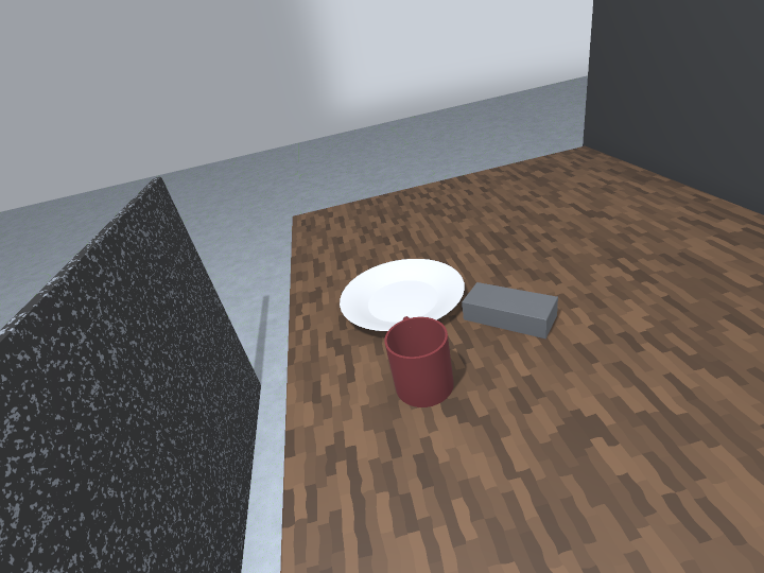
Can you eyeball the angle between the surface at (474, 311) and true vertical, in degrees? 0°
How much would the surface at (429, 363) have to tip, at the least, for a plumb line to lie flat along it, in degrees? 0°
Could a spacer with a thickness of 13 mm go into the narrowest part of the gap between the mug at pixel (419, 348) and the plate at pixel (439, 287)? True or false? True
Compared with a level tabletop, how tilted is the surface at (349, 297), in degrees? 27°
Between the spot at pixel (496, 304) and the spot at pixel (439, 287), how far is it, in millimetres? 140 mm
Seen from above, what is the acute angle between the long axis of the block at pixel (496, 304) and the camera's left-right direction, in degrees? 34°
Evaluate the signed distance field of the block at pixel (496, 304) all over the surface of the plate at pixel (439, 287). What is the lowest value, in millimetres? 12 mm
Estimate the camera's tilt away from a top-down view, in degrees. 58°
